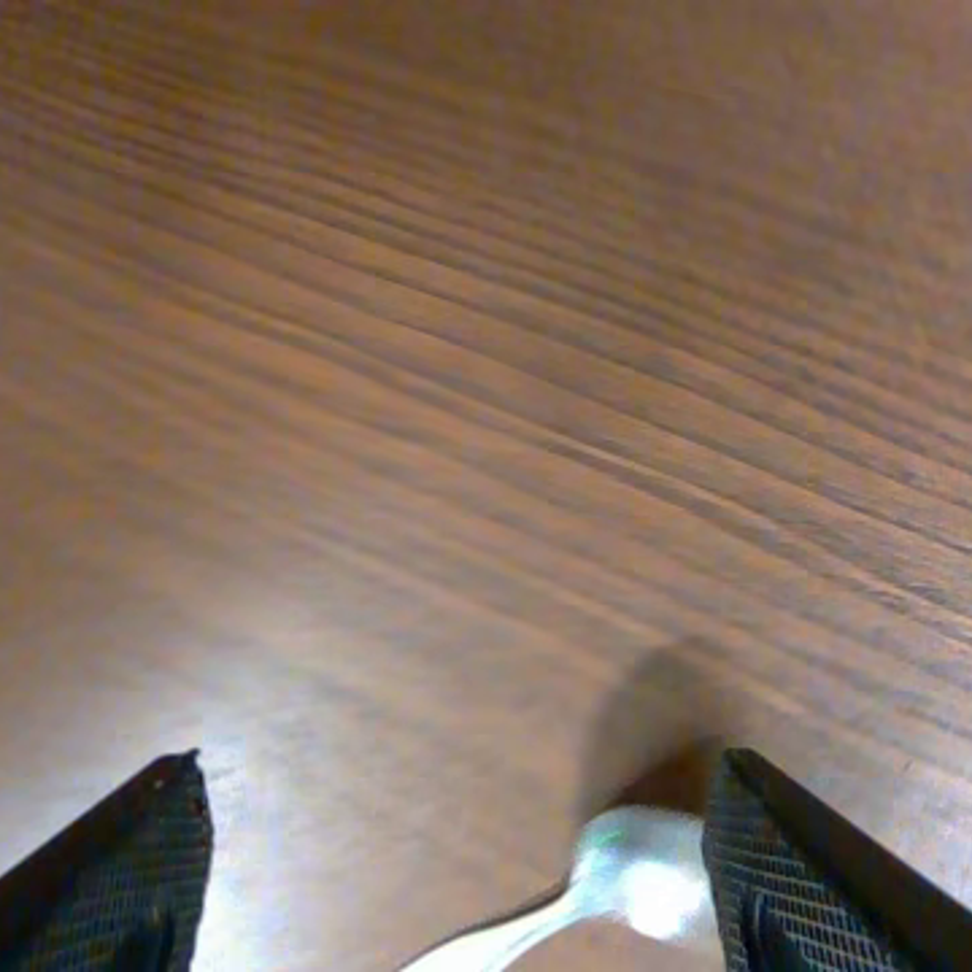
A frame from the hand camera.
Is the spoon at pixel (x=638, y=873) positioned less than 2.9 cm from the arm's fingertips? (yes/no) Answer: No
